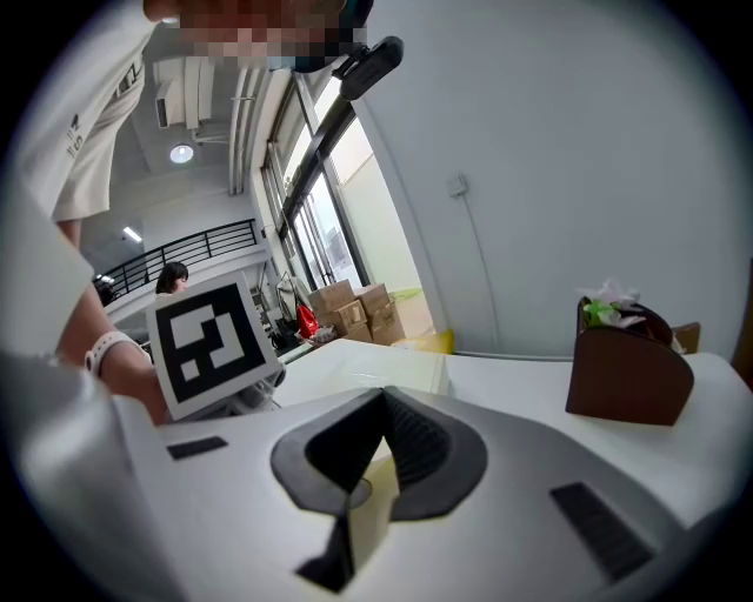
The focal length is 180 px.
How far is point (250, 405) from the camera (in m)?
0.079
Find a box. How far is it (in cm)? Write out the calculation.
Position in the image: (335, 295)
Edge pixels: (312, 305), (352, 289)
Size in the image = √((352 − 312)² + (305 − 289)²) = 43 px
True size ≈ 30.7 cm
Depth = focal length × true size ÷ size in the image = 180 × 30.7 ÷ 43 = 128.5 cm
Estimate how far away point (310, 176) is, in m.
1.951
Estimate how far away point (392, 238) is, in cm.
148.5
